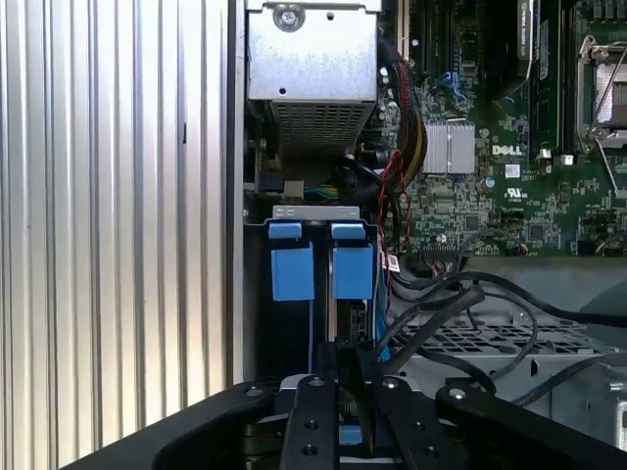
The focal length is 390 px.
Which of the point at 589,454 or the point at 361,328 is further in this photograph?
the point at 361,328

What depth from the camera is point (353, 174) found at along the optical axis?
286 mm

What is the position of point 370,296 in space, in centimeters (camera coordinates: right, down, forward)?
(3.0, 2.9, 19.8)

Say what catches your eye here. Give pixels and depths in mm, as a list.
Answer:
- disk (352,275): 197 mm

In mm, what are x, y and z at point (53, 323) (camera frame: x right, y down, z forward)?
(-231, 74, 342)

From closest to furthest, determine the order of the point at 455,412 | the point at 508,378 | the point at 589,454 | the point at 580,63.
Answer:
the point at 589,454 → the point at 455,412 → the point at 508,378 → the point at 580,63

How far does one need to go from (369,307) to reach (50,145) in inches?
12.42

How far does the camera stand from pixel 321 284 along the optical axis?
207 millimetres

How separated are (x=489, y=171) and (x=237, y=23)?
24.8 centimetres

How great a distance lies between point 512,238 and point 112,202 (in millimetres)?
347

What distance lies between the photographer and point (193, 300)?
34.3 centimetres

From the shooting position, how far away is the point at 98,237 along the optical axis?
0.339 m

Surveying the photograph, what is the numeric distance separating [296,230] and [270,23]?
0.101 m

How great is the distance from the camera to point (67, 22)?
1.106 ft

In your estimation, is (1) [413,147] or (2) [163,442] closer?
(2) [163,442]

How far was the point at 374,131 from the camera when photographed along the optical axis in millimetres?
324

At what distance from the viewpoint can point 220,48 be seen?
1.135 feet

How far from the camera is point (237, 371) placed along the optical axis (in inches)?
7.27
